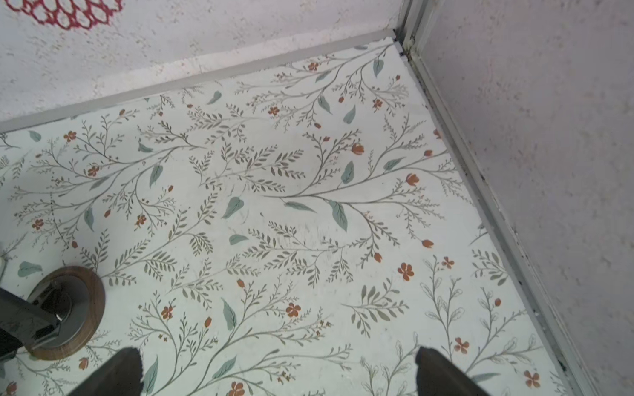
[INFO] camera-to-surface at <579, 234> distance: 32 cm
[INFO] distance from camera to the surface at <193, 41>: 41 cm
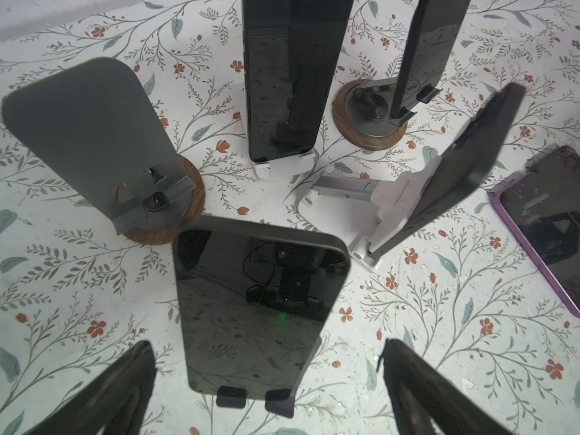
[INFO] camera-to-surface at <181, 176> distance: 20 cm
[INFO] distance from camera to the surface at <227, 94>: 29 cm
